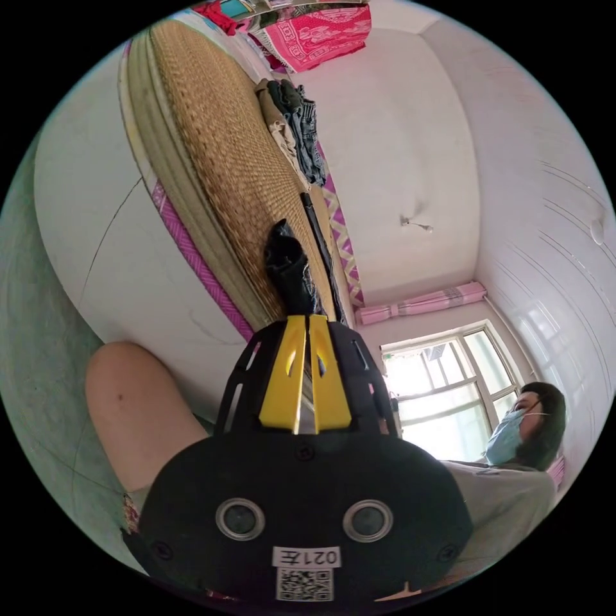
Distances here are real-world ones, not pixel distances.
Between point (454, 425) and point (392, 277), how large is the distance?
2911 millimetres

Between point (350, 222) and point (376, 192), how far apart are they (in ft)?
2.235

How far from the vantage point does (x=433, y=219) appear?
8.005ft

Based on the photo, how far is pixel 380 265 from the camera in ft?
10.621

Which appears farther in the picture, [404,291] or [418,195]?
[404,291]

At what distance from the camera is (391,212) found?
2.518m

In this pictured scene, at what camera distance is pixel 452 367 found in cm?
254.4

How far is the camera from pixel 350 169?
2.135 metres

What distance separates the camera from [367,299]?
3.762m

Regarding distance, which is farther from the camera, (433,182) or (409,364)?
(409,364)

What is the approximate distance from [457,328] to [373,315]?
1.735 metres

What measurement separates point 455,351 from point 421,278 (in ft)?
5.266

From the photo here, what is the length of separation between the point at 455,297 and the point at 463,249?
986 millimetres

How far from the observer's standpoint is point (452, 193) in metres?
2.039

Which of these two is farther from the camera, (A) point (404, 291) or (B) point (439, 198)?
(A) point (404, 291)

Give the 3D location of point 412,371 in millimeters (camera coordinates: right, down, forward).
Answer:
(1814, 1027, 2824)

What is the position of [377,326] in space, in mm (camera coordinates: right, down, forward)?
(1326, 261, 3424)

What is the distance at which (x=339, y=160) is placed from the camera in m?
2.064

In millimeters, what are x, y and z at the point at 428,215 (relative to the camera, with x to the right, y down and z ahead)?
(1999, -1672, 2406)

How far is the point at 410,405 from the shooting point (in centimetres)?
242.2

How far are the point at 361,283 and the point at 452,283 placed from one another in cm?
213.5
